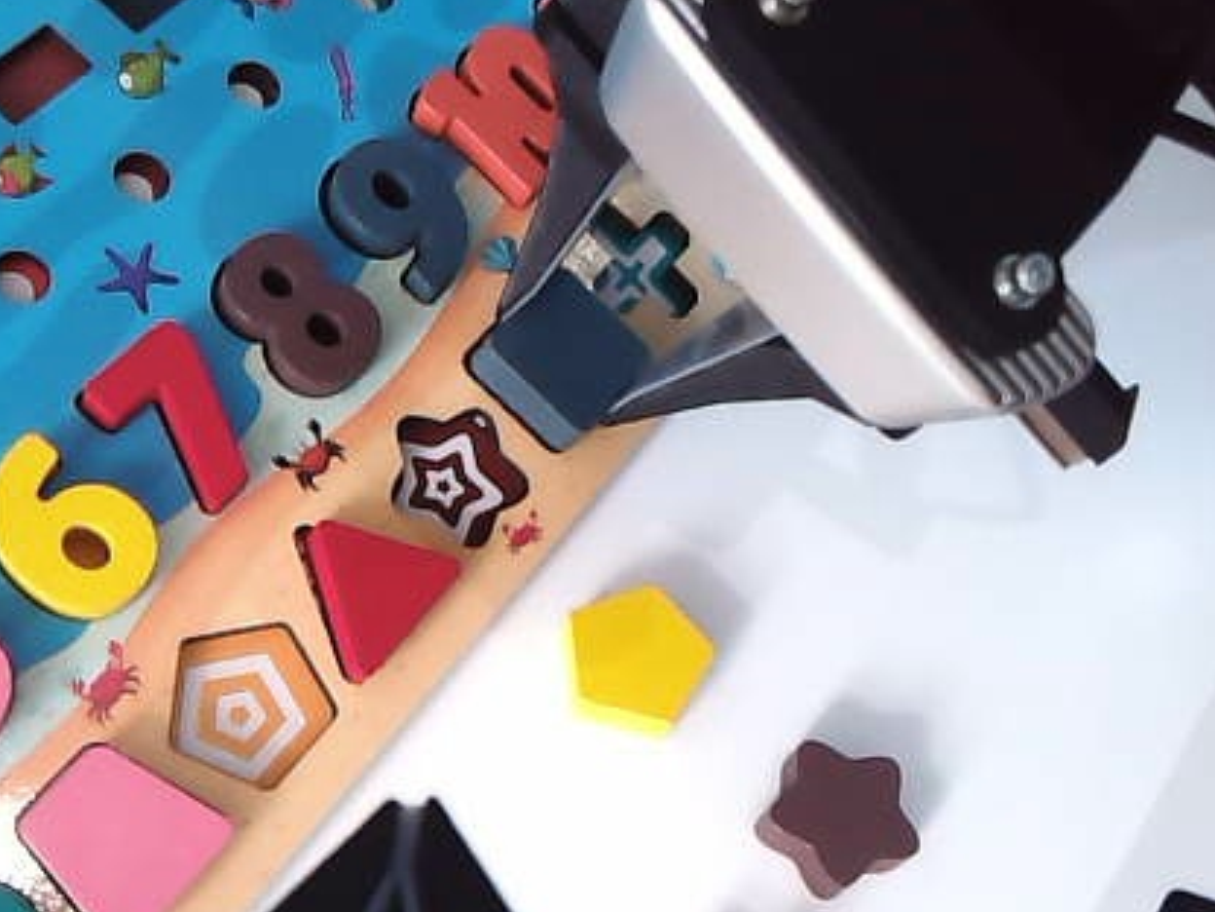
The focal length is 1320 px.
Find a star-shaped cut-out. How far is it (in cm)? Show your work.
Location: (836, 819)
Opposite edges: (785, 760), (893, 867)
Size in the image = √((893 - 785)² + (867 - 760)²) = 152 px
True size ≈ 3.3 cm
Distance from the camera = focal length × true size / size in the image = 1320 × 3.3 / 152 = 28.7 cm
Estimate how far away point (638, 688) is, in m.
0.30
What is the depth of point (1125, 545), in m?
0.35
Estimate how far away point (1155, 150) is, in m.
0.42
